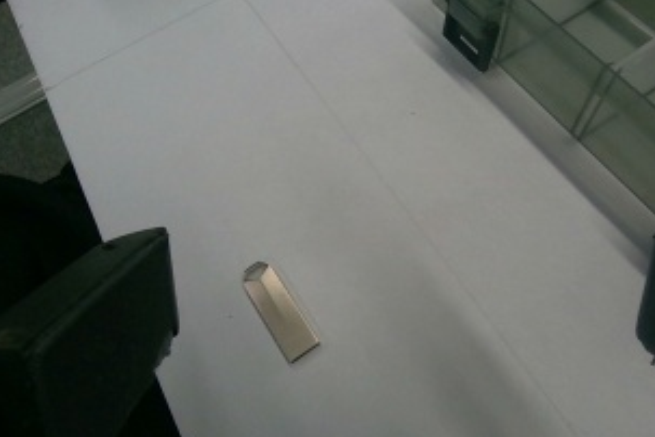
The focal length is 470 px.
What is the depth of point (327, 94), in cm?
20.7
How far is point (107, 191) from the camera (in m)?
0.199
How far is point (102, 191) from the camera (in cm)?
19.9
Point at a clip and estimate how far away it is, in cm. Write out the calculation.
Pixel: (279, 312)
Edge pixels: (261, 320), (295, 300)
Apparent size = sqrt((295 - 261)^2 + (320 - 300)^2) = 39 px
Actual size: about 1.4 cm
Depth = focal length * actual size / apparent size = 470 * 1.4 / 39 = 16.9 cm
